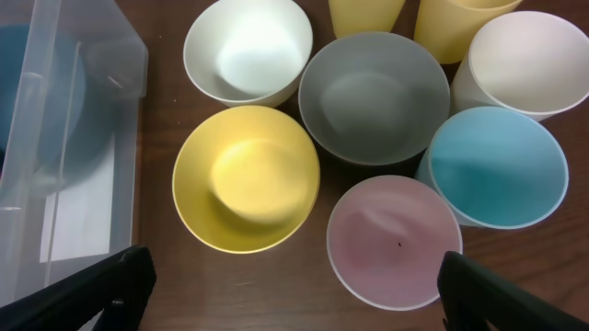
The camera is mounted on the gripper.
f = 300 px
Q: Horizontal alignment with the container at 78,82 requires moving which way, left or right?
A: It's left for the container at 78,82.
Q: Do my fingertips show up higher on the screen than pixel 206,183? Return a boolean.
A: False.
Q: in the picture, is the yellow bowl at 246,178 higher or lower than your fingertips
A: The yellow bowl at 246,178 is higher in the picture.
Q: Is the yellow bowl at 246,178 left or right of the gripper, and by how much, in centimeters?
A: I'd say 4.4 centimeters left.
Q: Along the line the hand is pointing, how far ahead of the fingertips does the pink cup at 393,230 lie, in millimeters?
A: The pink cup at 393,230: 132 millimeters.
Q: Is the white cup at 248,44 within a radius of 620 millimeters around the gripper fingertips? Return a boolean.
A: true
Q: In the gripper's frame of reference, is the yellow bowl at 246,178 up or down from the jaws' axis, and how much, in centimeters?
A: The up/down move of the end effector in its own frame that lines it up with the yellow bowl at 246,178 is 5.7 centimeters down.
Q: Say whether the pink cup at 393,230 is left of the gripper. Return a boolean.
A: false
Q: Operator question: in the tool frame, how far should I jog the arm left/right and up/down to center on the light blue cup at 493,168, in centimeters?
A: It's 15.7 centimeters right and 2.8 centimeters down in the gripper's frame.
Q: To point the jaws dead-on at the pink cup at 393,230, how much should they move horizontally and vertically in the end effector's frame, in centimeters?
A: To line the gripper up with the pink cup at 393,230 in its own frame, it should move 8.4 centimeters right and 8.2 centimeters down.
